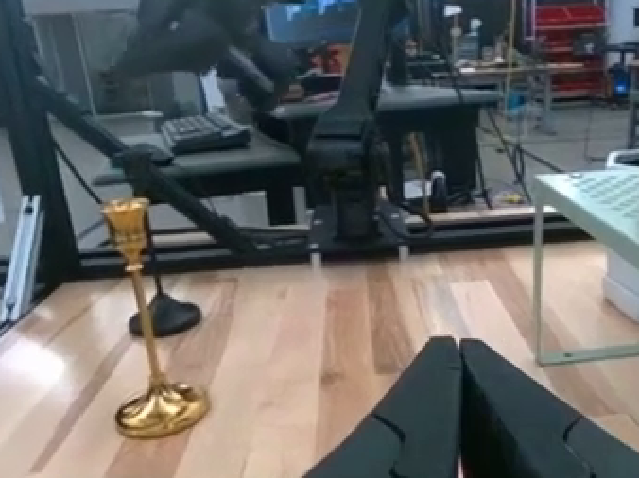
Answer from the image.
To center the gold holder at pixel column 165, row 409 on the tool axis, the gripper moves 18 centimeters to the left and 20 centimeters down.
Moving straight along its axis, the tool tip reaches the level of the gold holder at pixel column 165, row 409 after 28 centimeters.
